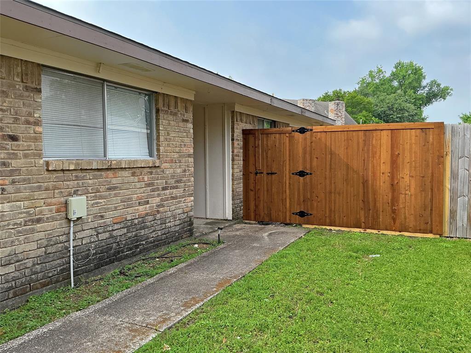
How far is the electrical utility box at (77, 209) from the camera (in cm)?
420.4
